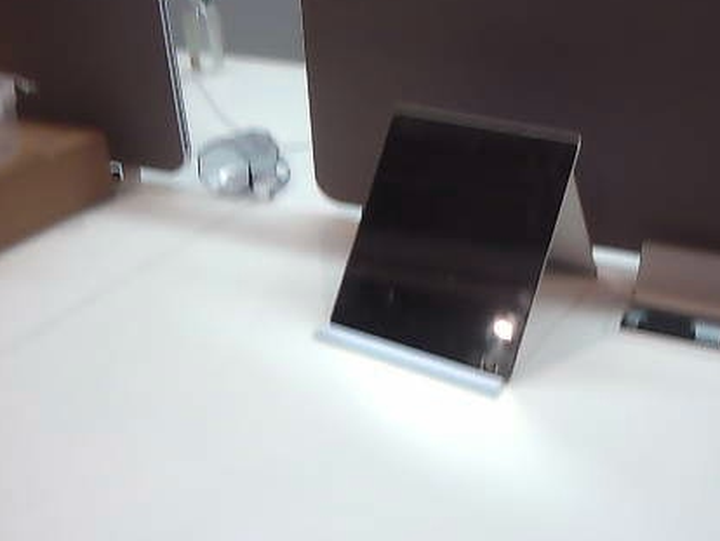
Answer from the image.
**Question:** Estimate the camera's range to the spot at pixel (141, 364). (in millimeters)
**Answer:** 734mm.

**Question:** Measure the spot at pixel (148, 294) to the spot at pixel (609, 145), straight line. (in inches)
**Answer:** 20in.

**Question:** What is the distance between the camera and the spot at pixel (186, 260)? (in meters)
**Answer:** 0.92m.

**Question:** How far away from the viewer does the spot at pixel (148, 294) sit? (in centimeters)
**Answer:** 85cm.

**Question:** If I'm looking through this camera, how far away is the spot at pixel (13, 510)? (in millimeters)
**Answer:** 576mm.

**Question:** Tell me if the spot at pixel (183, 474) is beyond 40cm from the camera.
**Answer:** Yes.

